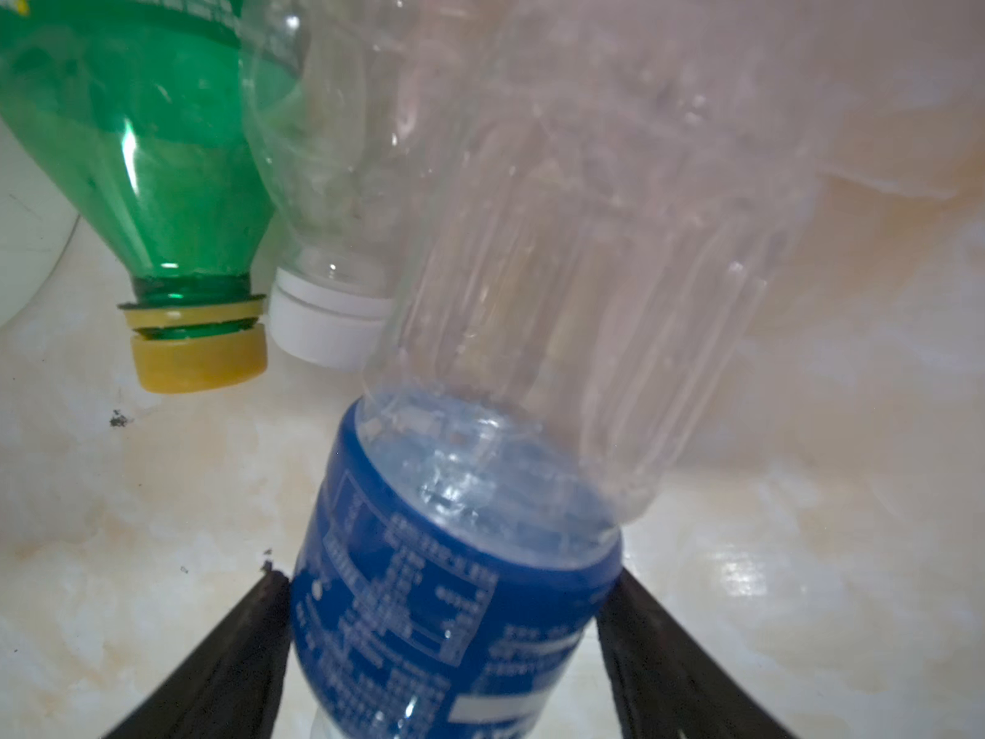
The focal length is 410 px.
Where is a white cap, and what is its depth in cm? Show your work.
Pixel: (326, 324)
Edge pixels: (269, 307), (378, 338)
Size in pixels = √((378 − 269)² + (338 − 307)²) = 113 px
True size ≈ 2.8 cm
Distance = focal length × true size / size in pixels = 410 × 2.8 / 113 = 10.2 cm
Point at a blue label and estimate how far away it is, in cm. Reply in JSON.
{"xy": [437, 632], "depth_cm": 6.5}
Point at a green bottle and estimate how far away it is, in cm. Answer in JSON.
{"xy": [112, 78], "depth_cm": 7.5}
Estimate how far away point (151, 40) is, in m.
0.073
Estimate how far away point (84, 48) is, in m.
0.073
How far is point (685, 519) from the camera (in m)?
0.117
